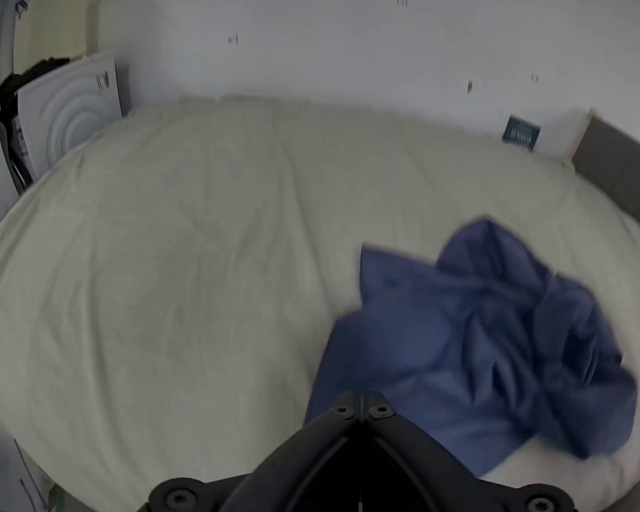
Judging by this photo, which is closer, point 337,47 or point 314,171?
point 314,171

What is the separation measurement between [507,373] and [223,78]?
1.322 metres

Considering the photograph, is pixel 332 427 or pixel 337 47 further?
pixel 337 47

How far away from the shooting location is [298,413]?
177mm

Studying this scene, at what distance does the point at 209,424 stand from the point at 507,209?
0.540m

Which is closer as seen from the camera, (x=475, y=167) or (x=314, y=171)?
(x=314, y=171)

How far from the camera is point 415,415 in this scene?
0.543 feet

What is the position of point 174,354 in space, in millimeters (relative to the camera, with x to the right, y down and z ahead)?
(-133, 84, 207)

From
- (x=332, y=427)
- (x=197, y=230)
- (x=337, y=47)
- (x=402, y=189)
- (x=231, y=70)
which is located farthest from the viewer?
(x=231, y=70)

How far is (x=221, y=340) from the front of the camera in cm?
21.8

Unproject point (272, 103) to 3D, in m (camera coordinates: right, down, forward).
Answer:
(-0.179, -0.524, 0.818)

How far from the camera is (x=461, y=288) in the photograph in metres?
0.251

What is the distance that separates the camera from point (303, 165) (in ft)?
1.471

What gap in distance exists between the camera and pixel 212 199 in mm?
369

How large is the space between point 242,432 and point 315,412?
0.192 ft

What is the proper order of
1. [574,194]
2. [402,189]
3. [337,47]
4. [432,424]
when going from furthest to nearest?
[337,47], [574,194], [402,189], [432,424]

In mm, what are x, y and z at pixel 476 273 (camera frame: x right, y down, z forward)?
(178, 18, 265)

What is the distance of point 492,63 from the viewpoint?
717mm

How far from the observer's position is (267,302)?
24.8 cm

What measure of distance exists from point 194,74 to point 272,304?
124.8 centimetres

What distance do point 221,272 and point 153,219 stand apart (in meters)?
0.166

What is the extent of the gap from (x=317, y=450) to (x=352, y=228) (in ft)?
0.933

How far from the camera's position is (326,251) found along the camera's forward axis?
300 mm
